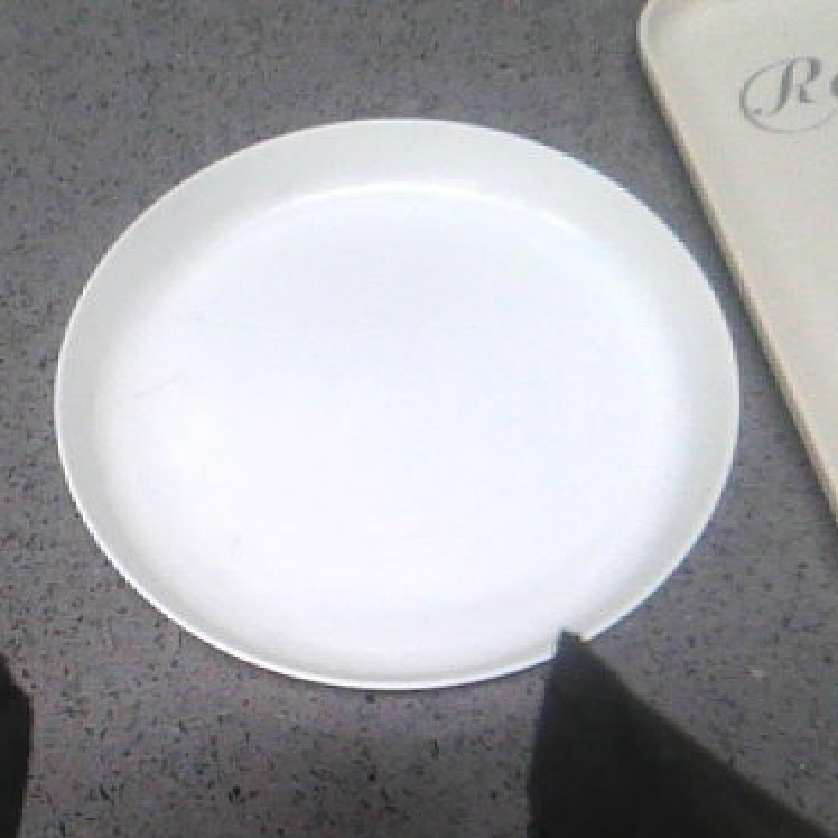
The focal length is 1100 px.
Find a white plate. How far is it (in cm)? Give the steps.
Position in the image: (395, 393)
Opposite edges: (57, 403), (736, 403)
Size in the image = 736 - 57 = 679 px
Actual size: about 18.2 cm
Distance = focal length * actual size / size in the image = 1100 * 18.2 / 679 = 29.5 cm
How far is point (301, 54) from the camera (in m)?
0.394
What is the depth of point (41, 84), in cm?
39.8
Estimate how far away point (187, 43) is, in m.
0.401
